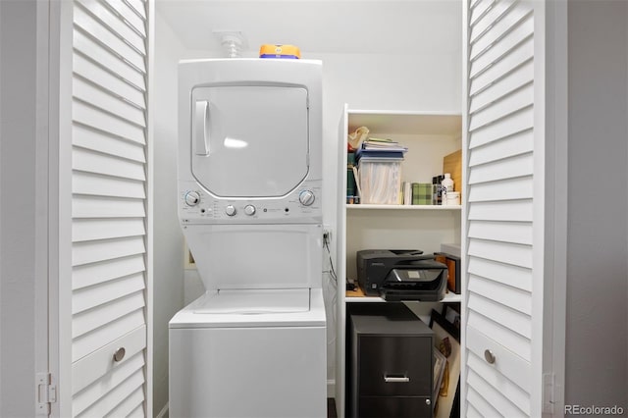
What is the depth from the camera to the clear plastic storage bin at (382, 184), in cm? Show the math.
Edges: (380, 159), (380, 204)
Actual size across the line of sight ~ 27.0 cm
Size in pixels = 204 - 159 = 45 px
Focal length ~ 320 px
Depth = focal length * actual size / size in pixels = 320 * 27.0 / 45 = 192.0 cm
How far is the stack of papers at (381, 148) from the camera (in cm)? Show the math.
Edges: (357, 150), (407, 149)
Actual size across the line of sight ~ 29.4 cm
Size in pixels = sqrt((407 - 357)**2 + (150 - 149)**2) = 50 px
Depth = focal length * actual size / size in pixels = 320 * 29.4 / 50 = 188.2 cm
